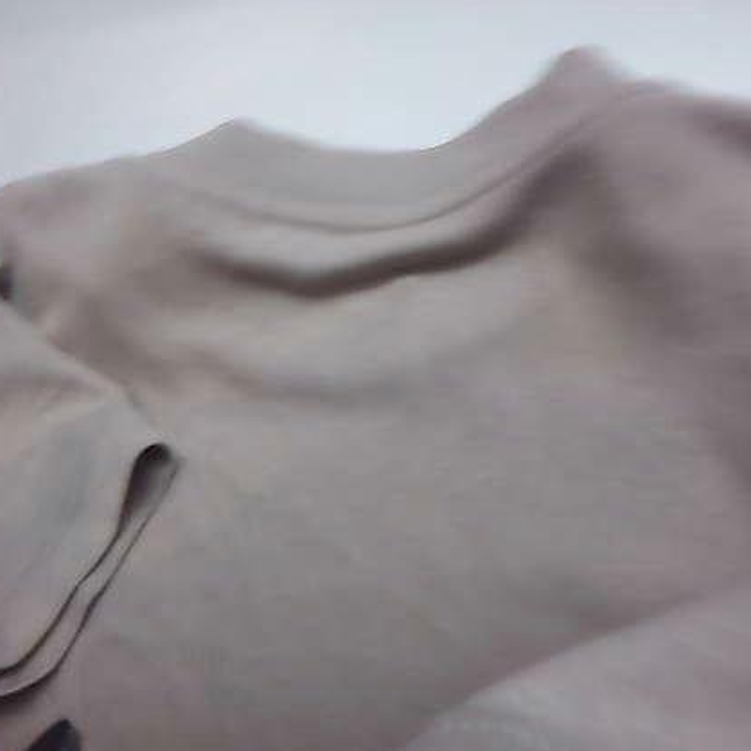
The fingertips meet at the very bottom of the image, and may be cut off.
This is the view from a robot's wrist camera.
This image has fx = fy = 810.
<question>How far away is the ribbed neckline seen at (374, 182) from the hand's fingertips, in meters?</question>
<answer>I estimate 0.196m.</answer>
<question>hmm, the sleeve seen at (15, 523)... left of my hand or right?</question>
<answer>Left, as far as I can tell.</answer>
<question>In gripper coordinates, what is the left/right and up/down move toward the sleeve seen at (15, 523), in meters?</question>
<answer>You'd move 0.110m left and 0.105m down.</answer>
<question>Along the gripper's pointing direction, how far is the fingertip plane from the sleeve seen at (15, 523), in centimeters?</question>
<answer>17.3cm.</answer>
